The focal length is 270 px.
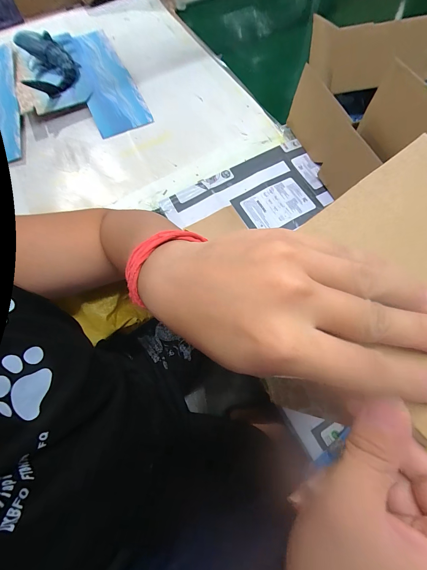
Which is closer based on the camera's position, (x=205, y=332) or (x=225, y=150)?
(x=205, y=332)

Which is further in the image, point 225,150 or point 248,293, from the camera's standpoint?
point 225,150

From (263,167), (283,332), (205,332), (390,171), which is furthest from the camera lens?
(263,167)

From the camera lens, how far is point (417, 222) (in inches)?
6.54

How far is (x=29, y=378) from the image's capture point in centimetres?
24.1

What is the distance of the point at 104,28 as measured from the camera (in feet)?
2.76

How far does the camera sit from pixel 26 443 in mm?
208

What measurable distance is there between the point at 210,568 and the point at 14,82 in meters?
1.31

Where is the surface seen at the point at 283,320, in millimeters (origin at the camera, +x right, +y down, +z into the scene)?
(29, 14, 110)

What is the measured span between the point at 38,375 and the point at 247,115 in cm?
67.1

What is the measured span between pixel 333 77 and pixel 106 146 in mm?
515

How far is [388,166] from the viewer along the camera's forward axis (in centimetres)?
18.2

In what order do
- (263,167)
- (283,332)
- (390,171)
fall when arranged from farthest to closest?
(263,167) → (390,171) → (283,332)

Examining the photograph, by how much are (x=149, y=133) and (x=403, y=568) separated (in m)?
0.76

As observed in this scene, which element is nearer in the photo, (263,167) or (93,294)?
(263,167)

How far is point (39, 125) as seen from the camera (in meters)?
0.67

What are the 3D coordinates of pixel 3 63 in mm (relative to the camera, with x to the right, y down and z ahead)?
(-573, -602, 732)

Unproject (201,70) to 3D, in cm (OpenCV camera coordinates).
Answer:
(-3.1, -57.8, 72.6)

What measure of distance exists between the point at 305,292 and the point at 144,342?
0.56 metres

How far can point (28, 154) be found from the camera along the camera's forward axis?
0.64m

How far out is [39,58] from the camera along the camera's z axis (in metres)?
0.73

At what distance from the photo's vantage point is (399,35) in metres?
0.46

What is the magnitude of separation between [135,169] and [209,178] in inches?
6.68
